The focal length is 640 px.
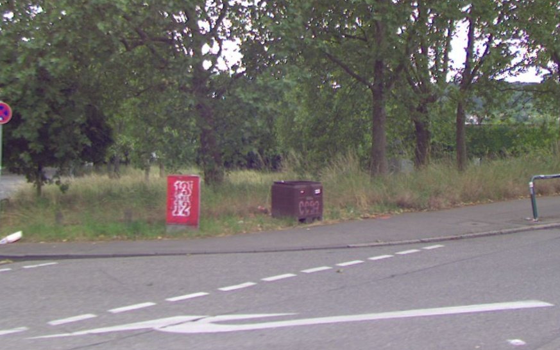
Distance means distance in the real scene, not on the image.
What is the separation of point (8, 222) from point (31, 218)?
817mm

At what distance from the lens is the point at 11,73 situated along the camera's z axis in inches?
510

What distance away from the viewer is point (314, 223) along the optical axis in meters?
12.4

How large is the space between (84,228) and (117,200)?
183 centimetres

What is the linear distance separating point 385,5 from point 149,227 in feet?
24.3

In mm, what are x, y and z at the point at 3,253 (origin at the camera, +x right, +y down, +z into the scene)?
(-4580, 1260, 10350)

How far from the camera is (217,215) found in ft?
41.5

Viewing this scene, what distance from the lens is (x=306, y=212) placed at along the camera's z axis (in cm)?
1253

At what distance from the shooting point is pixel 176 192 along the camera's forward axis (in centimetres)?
1150

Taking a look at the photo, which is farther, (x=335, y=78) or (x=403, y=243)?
(x=335, y=78)

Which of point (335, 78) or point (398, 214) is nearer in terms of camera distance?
point (398, 214)

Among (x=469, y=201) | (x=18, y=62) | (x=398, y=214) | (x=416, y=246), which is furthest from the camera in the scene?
(x=469, y=201)

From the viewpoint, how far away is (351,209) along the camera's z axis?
1370 cm

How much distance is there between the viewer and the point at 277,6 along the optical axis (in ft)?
42.1

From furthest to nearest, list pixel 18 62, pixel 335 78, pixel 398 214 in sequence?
pixel 335 78
pixel 18 62
pixel 398 214

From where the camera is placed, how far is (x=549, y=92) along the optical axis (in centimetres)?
3163

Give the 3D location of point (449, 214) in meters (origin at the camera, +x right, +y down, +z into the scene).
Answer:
(3.51, 0.78, 13.61)

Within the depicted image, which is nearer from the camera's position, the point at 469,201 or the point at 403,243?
the point at 403,243

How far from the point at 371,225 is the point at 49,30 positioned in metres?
8.50

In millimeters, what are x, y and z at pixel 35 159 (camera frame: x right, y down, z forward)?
(-6887, -409, 17511)

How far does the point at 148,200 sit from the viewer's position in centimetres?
1492

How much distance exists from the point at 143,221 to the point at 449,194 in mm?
7377

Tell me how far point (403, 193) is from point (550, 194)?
19.6 ft
